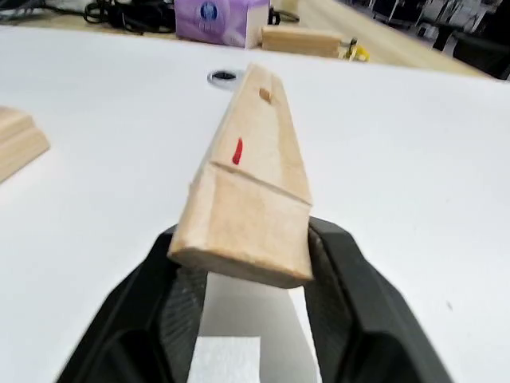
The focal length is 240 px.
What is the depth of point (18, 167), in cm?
14.1
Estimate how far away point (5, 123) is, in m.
0.133
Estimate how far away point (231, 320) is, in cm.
9.8
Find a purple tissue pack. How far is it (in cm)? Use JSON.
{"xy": [233, 23], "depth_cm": 35.0}
